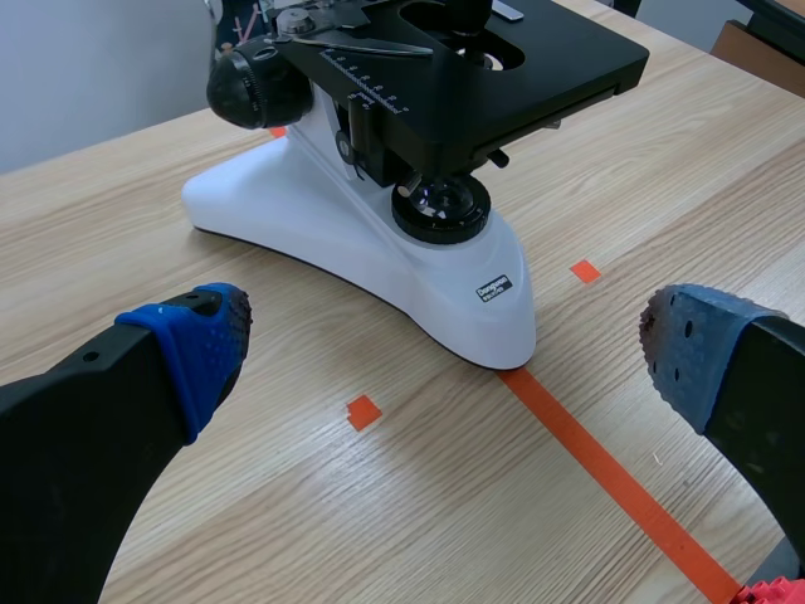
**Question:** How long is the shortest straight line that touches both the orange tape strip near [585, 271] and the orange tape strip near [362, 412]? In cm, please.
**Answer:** 19.7

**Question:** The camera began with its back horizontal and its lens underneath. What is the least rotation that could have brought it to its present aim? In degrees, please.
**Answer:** 38

